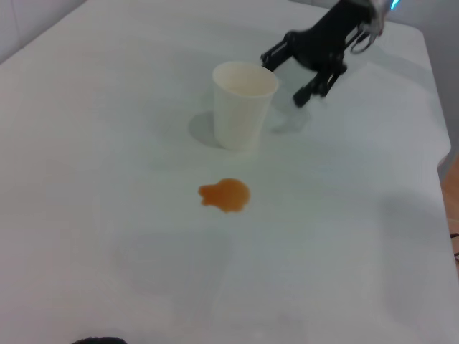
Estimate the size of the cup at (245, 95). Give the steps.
Physical span ≈ 10.2 cm
Edges: (245, 61), (245, 150)
Span in pixels = 150 − 61 = 89 px
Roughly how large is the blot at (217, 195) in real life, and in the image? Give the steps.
Physical span ≈ 5.3 cm
Edges: (199, 195), (249, 195)
Span in pixels = 249 − 199 = 50 px
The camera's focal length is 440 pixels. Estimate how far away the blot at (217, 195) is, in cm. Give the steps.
Distance from the camera = focal length × physical span / span in pixels = 440 × 5.3 / 50 = 46.6 cm
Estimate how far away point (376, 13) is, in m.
0.490
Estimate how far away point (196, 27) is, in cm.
73.9
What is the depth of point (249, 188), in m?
0.465
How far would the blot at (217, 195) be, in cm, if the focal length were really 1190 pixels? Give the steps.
Distance from the camera = focal length × physical span / span in pixels = 1190 × 5.3 / 50 = 126.1 cm
